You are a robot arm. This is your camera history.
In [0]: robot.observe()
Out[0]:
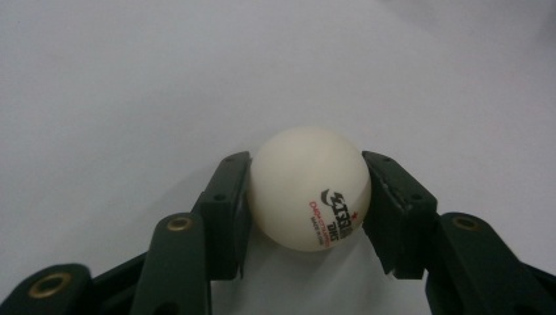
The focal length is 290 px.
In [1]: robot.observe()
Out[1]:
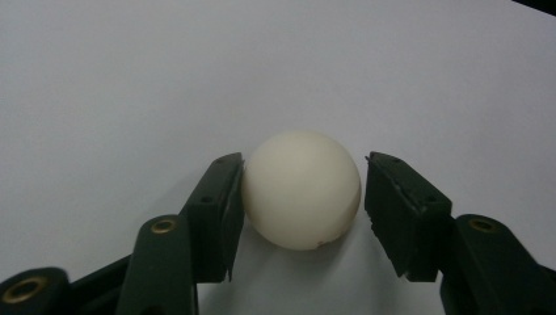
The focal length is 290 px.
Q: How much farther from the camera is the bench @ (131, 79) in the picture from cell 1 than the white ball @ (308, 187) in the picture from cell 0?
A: 7.5 cm
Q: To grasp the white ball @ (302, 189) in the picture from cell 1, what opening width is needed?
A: 3.2 cm
